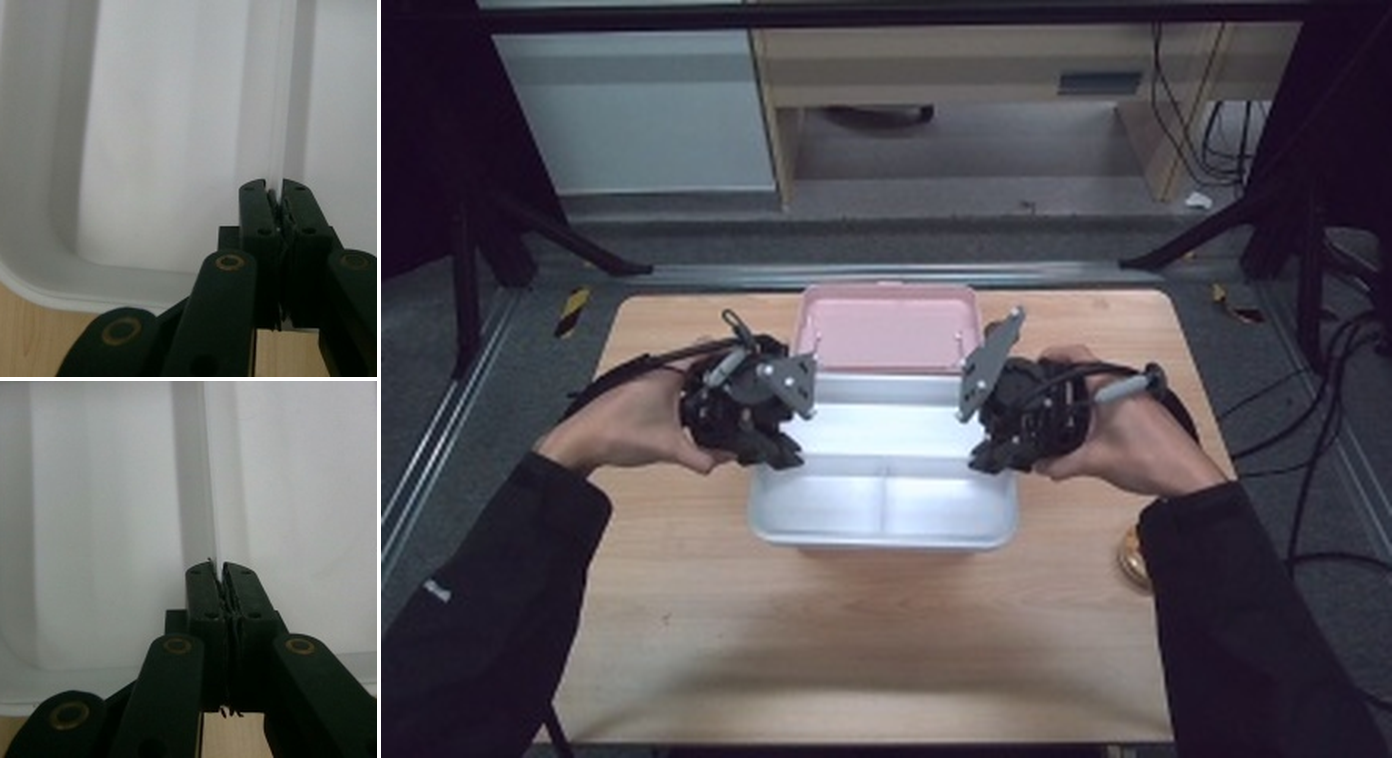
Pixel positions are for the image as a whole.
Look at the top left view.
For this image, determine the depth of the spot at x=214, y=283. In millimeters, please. 67 mm
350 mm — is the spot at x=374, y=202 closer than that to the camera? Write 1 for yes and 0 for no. 1
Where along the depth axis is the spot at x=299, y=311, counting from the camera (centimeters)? 8.0 cm
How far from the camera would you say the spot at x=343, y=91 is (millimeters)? 172 mm
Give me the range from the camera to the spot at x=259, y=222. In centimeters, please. 8.6 cm
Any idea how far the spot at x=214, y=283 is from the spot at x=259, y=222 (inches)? 1.0 in
